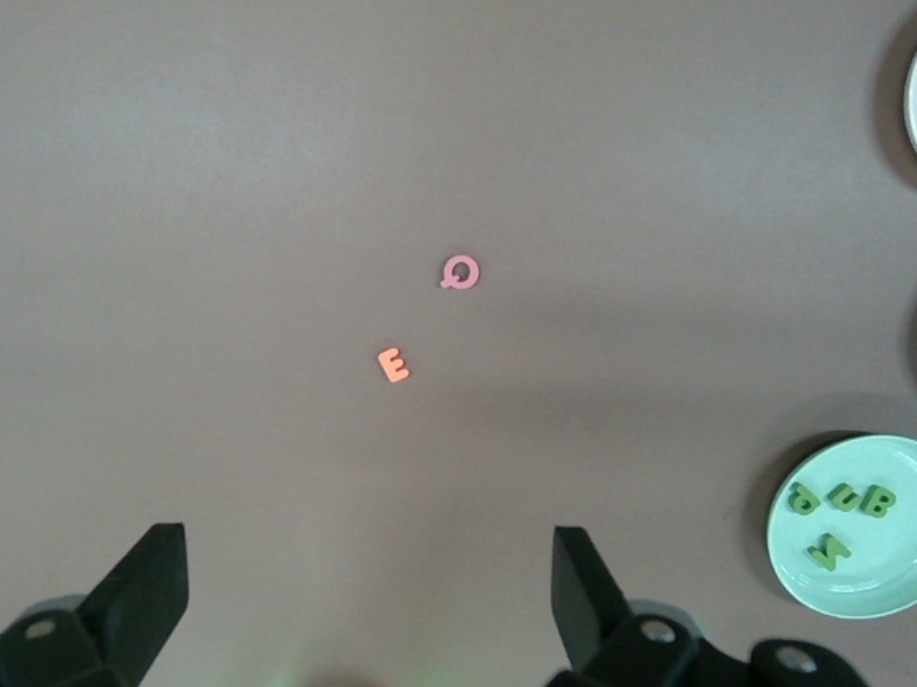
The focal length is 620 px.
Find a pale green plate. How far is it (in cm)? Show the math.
Position in the image: (872, 583)
Edges: (842, 442), (842, 617)
Apparent span = 617 - 442 = 175 px
Actual span ≈ 18.4 cm
Depth = focal length * actual span / apparent span = 620 * 18.4 / 175 = 65.2 cm
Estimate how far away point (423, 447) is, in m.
0.63
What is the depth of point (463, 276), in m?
0.60
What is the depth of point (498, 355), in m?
0.62
